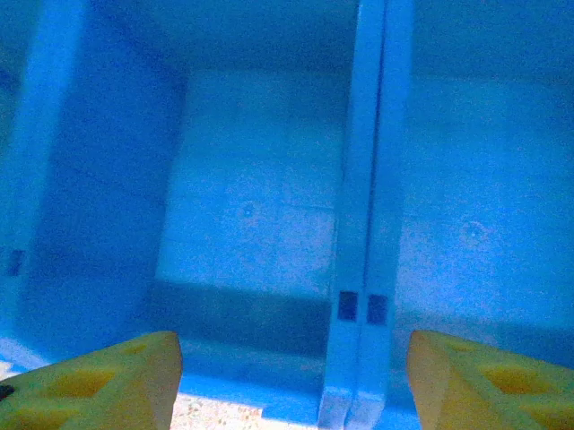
1. What's the range from the camera to the surface at (491, 89) in cm? Answer in a sentence.
The surface at (491, 89) sits about 23.6 cm away.
2. The surface at (193, 352) is how far from the camera in cm? Tell me briefly.
Maybe 22.9 cm.
3. Quick one: depth of the surface at (204, 223) in cm? Tell me briefly.
Close to 25.1 cm.
4. Depth of the surface at (517, 103) from the viewer in cm? Answer in a sentence.
That's 23.2 cm.
5. Find the distance between the surface at (465, 54) and the camera. Use cm. Tell me briefly.
Somewhere near 21.5 cm.
